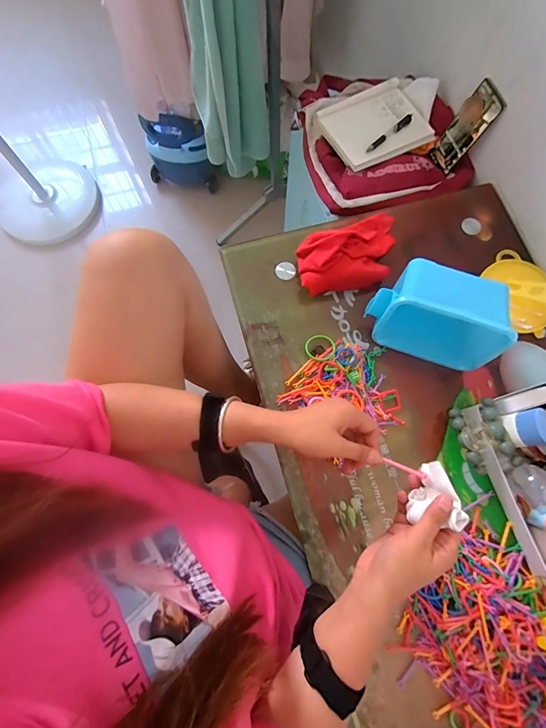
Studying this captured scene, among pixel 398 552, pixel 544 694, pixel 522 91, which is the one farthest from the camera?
pixel 522 91

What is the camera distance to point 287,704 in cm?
32.8

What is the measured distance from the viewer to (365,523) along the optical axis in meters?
0.509

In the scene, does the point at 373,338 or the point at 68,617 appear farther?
the point at 373,338

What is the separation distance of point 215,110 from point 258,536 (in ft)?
3.123

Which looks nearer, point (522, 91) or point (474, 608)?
point (474, 608)

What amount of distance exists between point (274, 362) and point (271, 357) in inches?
0.41

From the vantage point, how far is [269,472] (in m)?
1.213

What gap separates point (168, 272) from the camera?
0.439 metres

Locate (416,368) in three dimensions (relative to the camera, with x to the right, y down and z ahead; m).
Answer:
(0.236, 0.008, 0.580)

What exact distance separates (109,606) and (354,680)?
234 mm

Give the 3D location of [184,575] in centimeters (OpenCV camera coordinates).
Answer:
(-8.6, 20.7, 34.6)

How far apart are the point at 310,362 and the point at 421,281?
0.654ft

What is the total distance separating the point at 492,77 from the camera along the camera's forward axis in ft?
2.008

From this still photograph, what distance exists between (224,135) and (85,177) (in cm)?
93.1

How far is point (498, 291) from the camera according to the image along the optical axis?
0.489 metres

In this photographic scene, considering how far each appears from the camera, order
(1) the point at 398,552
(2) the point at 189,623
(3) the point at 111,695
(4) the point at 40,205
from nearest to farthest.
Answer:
(3) the point at 111,695 → (2) the point at 189,623 → (1) the point at 398,552 → (4) the point at 40,205

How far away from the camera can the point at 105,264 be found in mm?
390

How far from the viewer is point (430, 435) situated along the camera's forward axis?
1.819ft

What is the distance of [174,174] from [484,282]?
1303 mm

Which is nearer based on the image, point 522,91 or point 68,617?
point 68,617

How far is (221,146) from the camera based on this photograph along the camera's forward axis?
0.971 meters

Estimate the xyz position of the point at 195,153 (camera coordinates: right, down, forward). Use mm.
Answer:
(-283, -772, 1296)
